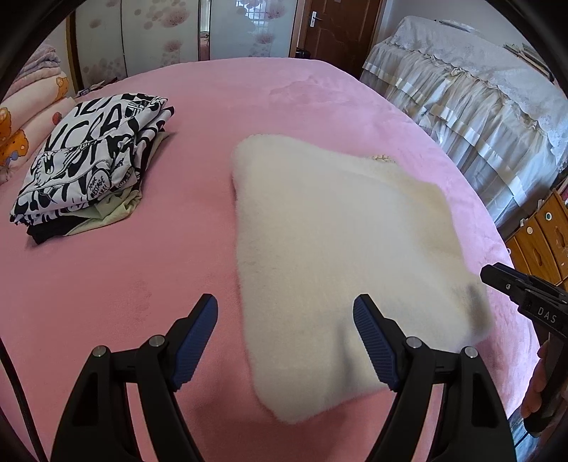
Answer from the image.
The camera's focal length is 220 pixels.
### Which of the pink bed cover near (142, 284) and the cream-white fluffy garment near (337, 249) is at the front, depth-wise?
The cream-white fluffy garment.

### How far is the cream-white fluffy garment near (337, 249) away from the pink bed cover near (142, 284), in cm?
Roughly 20.7 centimetres.

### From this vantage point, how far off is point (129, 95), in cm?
Roughly 28.9 centimetres.

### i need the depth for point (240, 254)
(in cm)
Roughly 18.2 centimetres.

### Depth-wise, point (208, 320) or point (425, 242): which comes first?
Point (208, 320).

